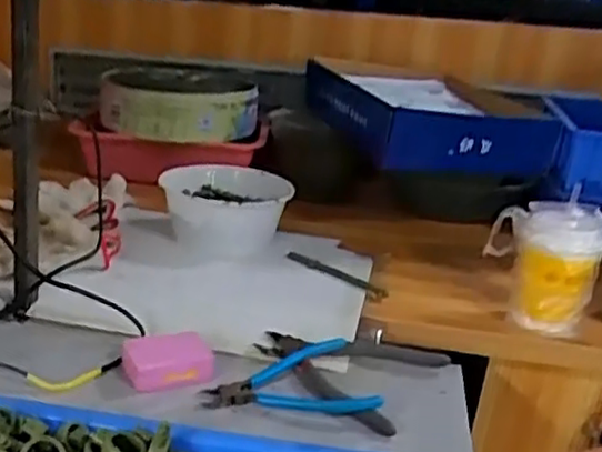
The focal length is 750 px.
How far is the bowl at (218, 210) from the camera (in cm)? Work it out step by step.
Edge pixels: (158, 179), (294, 196)
True size parallel to the image plane: about 18.0 cm
Size in pixels = sqrt((294 - 158)^2 + (196 - 179)^2) = 137 px
Depth = focal length * true size / size in pixels = 750 * 18.0 / 137 = 98.5 cm
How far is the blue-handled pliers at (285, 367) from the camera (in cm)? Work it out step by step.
Edge pixels: (206, 401), (383, 401)
True size parallel to the image plane: about 16.1 cm
Size in pixels = 383 - 206 = 177 px
Depth = focal length * true size / size in pixels = 750 * 16.1 / 177 = 68.2 cm
